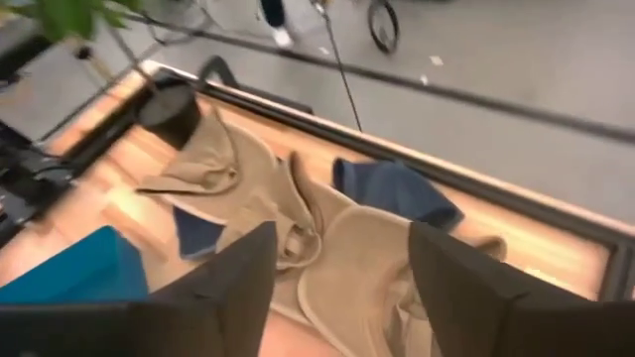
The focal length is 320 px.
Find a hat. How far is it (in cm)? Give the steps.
Position in the image: (205, 182)
Edge pixels: (178, 208), (248, 132)
Size in pixels = √((248 - 178)² + (208 - 132)²) = 103 px
Physical size ≈ 15.6 cm
Depth = focal length × physical size / size in pixels = 320 × 15.6 / 103 = 48.5 cm
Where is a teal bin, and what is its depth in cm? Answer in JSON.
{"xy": [93, 274], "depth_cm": 52.0}
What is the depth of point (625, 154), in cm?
132.8
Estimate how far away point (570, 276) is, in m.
0.373
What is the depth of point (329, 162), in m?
0.543
